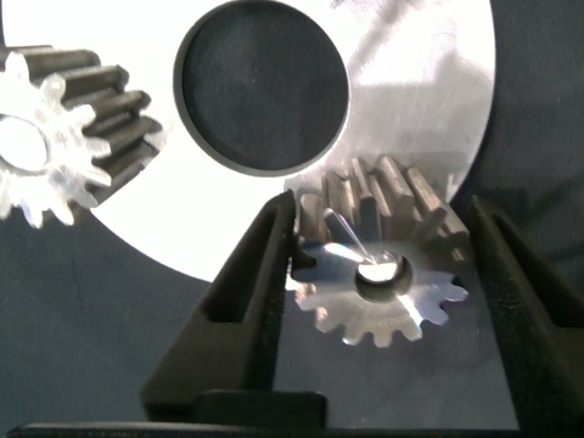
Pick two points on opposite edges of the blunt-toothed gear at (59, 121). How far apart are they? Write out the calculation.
Physical size ≈ 4.1 cm
Endpoints: (59, 50), (59, 220)
Apparent size = 220 − 50 = 170 px
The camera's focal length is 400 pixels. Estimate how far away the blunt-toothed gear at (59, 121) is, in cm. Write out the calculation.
Depth = focal length × physical size / apparent size = 400 × 4.1 / 170 = 9.6 cm
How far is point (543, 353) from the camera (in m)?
0.074
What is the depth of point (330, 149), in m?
0.127
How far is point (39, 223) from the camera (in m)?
0.099
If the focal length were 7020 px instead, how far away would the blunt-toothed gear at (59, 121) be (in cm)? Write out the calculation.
Depth = focal length × physical size / apparent size = 7020 × 4.1 / 170 = 169.3 cm
